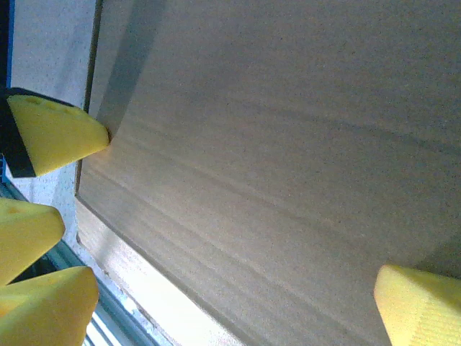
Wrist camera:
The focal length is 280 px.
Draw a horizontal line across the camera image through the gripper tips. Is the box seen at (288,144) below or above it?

above

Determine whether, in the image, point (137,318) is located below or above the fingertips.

below

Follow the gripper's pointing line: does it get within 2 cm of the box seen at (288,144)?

nope

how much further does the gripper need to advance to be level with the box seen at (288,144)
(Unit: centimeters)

approximately 4.1 cm

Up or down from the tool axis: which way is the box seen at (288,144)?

up

